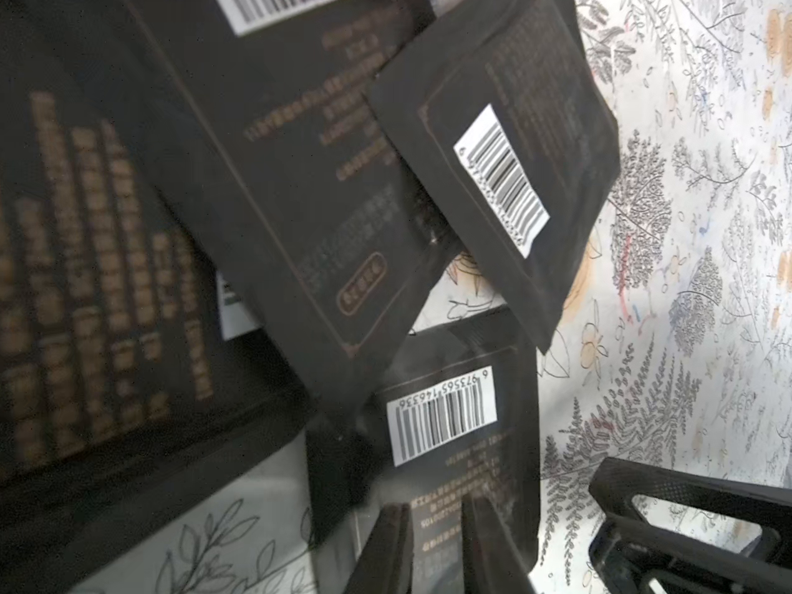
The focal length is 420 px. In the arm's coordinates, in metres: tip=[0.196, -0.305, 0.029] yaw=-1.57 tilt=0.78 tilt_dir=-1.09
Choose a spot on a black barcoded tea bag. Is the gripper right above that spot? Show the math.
Black barcoded tea bag: pixel (447, 421)
Going straight down, the gripper lands at: (388, 484)
Error right in the image ≈ 0.021 m
Error up in the image ≈ 0.009 m
Image right, in the arm's axes = (cos(yaw), sin(yaw)) = (cos(-1.57), sin(-1.57)) = (0.001, -1.000)
Image up, in the arm's axes = (-sin(yaw), cos(yaw)) = (1.000, 0.001)
Move = error right × image right + error up × image up = 0.021 × (0.001, -1.000) + 0.009 × (1.000, 0.001) = (0.009, -0.021) m
Target = tip + move = (0.196, -0.305) + (0.009, -0.021) = (0.205, -0.326) m
Length of the move = √(0.009² + (-0.021)²) = 0.023 m
Lined up (within 0.02 m)? 0.023 ≥ 0.02, so no
